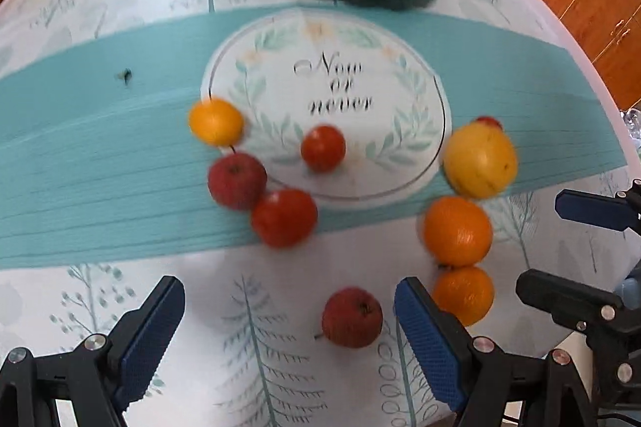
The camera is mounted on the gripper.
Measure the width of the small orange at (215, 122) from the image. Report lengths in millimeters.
37
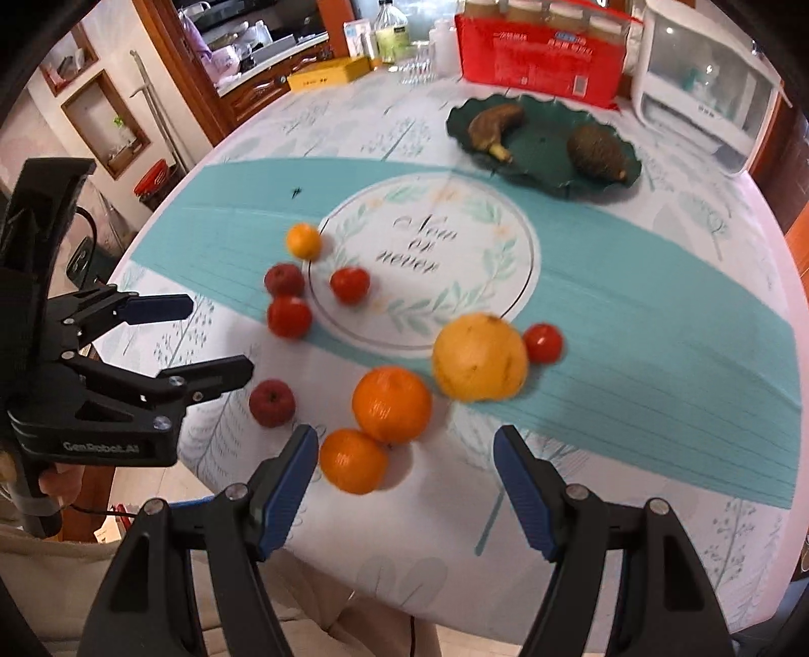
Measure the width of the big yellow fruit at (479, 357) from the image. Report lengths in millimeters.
51
